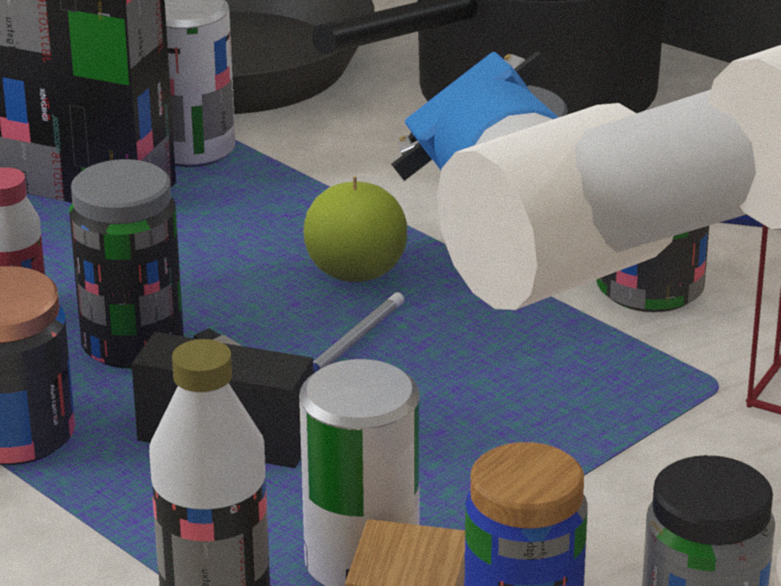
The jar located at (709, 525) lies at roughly 111 cm from the camera.
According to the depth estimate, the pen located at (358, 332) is 152 cm from the camera.
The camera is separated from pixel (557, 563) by 114 cm.
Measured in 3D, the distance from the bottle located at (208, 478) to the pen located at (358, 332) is 36 cm.
